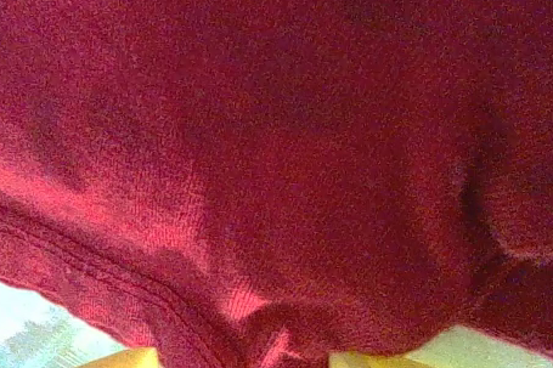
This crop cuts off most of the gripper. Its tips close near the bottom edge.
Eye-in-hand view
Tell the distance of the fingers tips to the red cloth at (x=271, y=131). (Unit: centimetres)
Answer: 4.8 cm.
